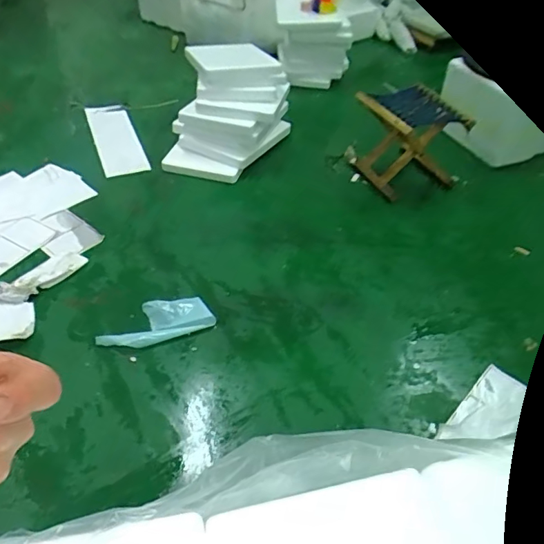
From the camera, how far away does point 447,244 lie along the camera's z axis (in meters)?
1.460

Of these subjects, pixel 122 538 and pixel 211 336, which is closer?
pixel 122 538

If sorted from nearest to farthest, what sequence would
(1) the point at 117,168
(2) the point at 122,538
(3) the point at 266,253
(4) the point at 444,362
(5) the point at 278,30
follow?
(2) the point at 122,538 → (4) the point at 444,362 → (3) the point at 266,253 → (1) the point at 117,168 → (5) the point at 278,30

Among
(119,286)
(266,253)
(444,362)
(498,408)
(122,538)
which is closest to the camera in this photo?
(122,538)

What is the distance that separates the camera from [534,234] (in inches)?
56.31

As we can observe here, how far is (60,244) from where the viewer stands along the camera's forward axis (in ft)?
4.410

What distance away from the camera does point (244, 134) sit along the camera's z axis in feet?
4.988

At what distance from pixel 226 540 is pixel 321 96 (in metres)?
1.860

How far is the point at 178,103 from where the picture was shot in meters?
1.876

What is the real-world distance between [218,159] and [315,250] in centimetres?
46.6

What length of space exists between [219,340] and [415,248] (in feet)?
2.129

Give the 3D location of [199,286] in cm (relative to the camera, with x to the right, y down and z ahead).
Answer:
(-18.1, 3.5, 124.6)

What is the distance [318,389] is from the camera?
1.062 m

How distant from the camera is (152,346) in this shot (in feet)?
3.698

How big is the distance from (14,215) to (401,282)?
3.482ft

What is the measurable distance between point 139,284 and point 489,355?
857mm

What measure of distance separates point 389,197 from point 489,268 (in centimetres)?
39.0

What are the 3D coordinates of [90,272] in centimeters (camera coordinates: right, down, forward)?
(-46.8, 0.1, 129.2)

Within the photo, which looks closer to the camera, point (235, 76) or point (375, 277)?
point (375, 277)

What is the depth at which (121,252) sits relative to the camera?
1.316 m

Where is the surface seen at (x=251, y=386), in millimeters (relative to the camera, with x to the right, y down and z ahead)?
(-44, 247, 1086)

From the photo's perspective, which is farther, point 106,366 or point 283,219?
point 283,219

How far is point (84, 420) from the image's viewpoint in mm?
996
